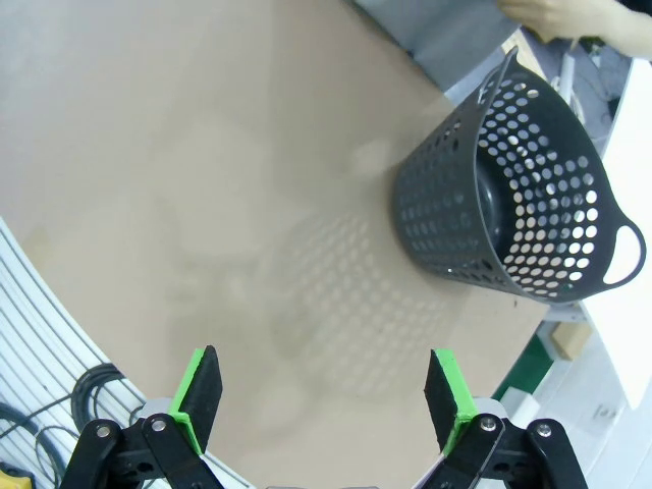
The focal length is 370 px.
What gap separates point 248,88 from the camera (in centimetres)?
43.6

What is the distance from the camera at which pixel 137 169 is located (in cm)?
39.1

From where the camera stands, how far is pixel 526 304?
551mm

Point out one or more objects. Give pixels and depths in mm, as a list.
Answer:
- basket (509,204): 516 mm
- training pants (433,35): 452 mm

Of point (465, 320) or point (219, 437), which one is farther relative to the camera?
point (465, 320)

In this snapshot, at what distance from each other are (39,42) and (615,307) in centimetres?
120.2

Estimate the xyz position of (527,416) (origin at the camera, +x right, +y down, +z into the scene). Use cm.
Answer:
(81.1, 65.2, 124.0)

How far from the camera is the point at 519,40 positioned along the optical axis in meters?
0.603

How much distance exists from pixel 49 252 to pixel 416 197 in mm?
436

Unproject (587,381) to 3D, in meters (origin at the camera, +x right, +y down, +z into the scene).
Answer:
(1.270, 0.618, 1.406)

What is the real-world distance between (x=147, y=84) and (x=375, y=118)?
31.0 cm

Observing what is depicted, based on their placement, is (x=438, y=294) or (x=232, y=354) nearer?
(x=232, y=354)

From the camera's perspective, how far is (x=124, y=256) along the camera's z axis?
0.382m

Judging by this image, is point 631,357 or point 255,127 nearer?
point 255,127

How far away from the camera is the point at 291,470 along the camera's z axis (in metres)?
0.425

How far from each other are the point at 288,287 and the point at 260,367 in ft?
0.334

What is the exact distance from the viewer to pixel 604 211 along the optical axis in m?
0.371

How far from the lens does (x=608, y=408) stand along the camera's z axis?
48.92 inches
